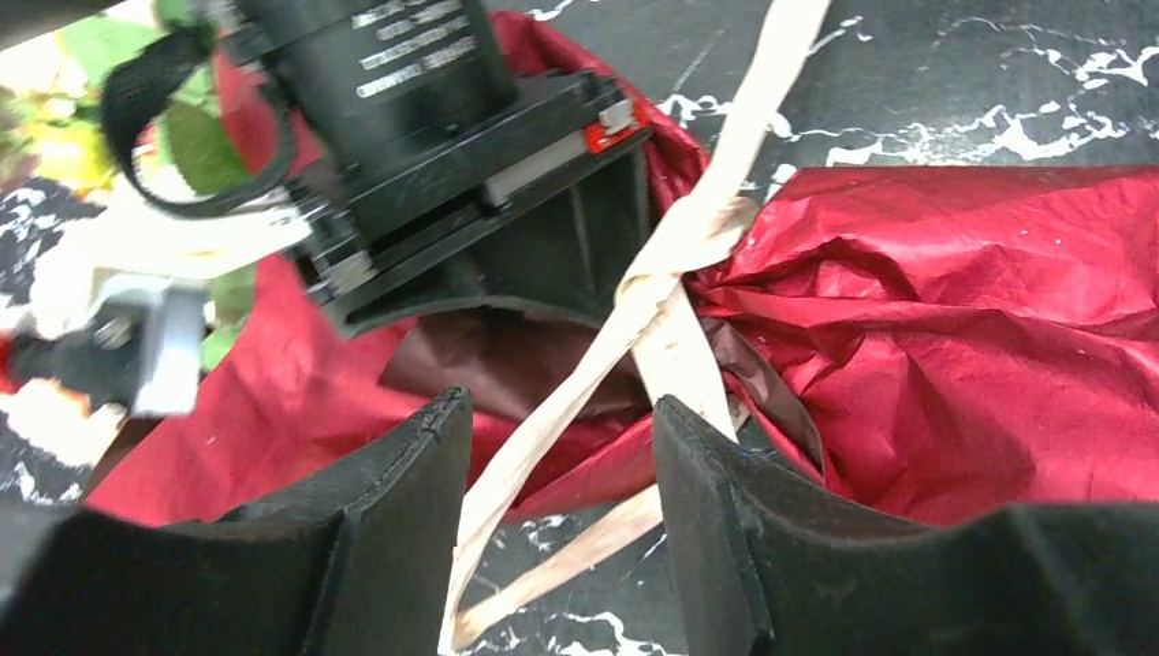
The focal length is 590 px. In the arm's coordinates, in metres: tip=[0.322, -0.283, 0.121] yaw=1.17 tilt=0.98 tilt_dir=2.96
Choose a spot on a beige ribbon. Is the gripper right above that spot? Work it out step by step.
Beige ribbon: pixel (649, 328)
Spot straight below the gripper: (614, 396)
Offset right in the picture: about 0.016 m
Offset up in the picture: about 0.022 m
Picture right, in the arm's axes = (cos(yaw), sin(yaw)) = (cos(1.17), sin(1.17)) = (0.390, 0.921)
Picture up, in the arm's axes = (-sin(yaw), cos(yaw)) = (-0.921, 0.390)
Move = offset right * picture right + offset up * picture up = 0.016 * (0.390, 0.921) + 0.022 * (-0.921, 0.390) = (-0.014, 0.023) m
Target = tip + move = (0.322, -0.283) + (-0.014, 0.023) = (0.308, -0.260) m
Length of the move = sqrt((-0.014)^2 + 0.023^2) = 0.027 m
Lined up (within 0.02 m)? 0.027 >= 0.02, so no
